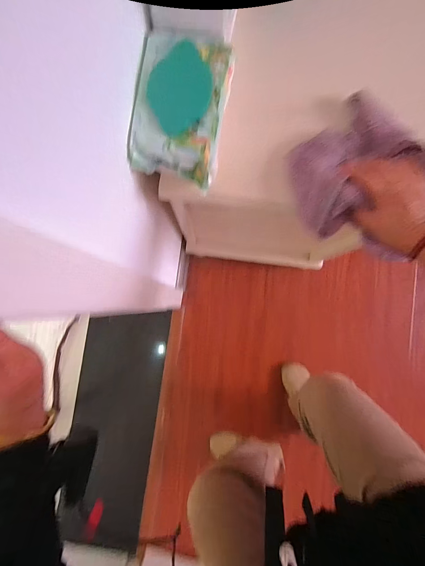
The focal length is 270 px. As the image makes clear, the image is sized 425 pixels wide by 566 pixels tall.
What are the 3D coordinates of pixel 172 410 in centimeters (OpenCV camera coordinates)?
(-13.0, 41.9, 89.5)

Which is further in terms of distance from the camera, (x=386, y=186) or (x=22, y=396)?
(x=386, y=186)

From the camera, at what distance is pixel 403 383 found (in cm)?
94.2

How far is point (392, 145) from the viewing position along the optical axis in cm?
37.9

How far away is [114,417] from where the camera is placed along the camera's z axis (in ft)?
3.062

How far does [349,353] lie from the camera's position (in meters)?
0.922

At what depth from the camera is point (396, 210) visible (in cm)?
34.1

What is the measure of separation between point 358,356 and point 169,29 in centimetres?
98.0

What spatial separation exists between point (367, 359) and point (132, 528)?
96.0 centimetres

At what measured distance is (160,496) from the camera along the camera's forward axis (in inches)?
34.22

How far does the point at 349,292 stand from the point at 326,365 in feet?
0.831

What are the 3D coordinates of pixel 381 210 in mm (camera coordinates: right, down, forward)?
(218, -93, 351)

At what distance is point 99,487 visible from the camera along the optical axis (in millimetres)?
881

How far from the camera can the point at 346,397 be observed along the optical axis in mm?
469

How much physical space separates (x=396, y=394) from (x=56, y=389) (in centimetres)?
114.2

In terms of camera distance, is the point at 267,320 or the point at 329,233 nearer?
the point at 329,233

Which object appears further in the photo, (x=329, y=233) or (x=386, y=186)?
(x=329, y=233)

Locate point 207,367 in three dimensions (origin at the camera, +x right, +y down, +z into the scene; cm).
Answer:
(-1.6, 28.0, 90.6)

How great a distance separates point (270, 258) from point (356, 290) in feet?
1.099

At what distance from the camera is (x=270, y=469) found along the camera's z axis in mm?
738

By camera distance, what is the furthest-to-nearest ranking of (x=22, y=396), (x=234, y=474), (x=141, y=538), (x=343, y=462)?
1. (x=141, y=538)
2. (x=234, y=474)
3. (x=343, y=462)
4. (x=22, y=396)

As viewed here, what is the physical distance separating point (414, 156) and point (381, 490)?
0.474 m

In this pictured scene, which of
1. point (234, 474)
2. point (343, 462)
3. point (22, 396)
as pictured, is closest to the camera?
point (22, 396)
